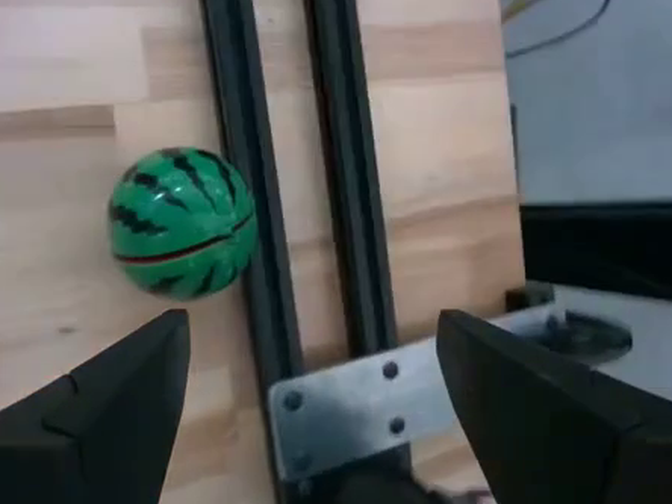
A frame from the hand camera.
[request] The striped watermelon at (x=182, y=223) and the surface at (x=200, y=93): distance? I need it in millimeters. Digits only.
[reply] 86
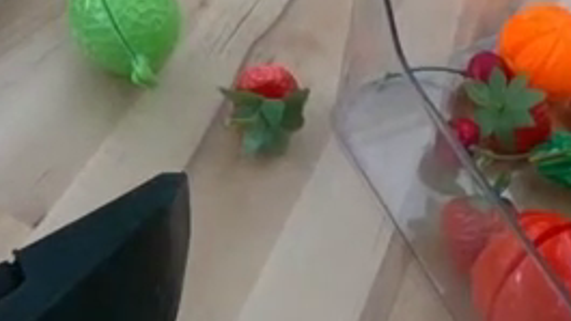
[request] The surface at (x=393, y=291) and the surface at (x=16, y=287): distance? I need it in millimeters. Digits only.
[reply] 243
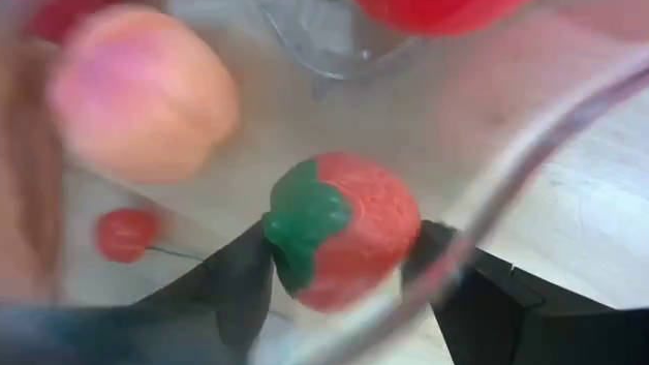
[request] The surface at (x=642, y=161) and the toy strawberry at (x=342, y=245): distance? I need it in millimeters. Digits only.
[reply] 109
